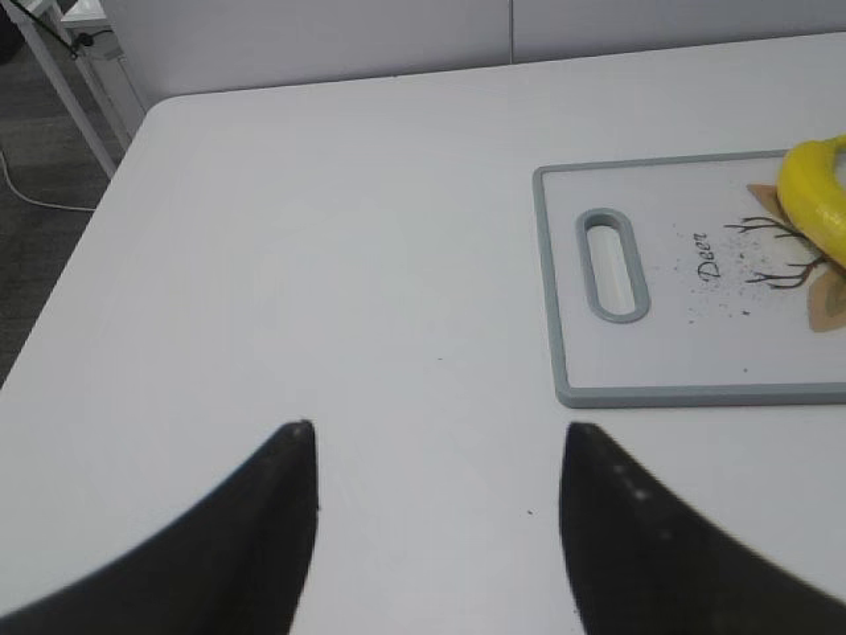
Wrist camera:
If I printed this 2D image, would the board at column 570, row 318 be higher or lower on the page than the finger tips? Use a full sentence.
The board at column 570, row 318 is higher in the 2D image.
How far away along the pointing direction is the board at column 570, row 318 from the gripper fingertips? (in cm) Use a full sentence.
In the gripper's forward direction, the gap from the tips to the board at column 570, row 318 measures 30.2 cm.
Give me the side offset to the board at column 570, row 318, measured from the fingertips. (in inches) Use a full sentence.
The left-right offset of the board at column 570, row 318 with respect to the end effector is 3.6 in right.
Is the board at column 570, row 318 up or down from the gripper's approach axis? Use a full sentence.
In gripper coordinates, the vertical direction toward the board at column 570, row 318 is down.
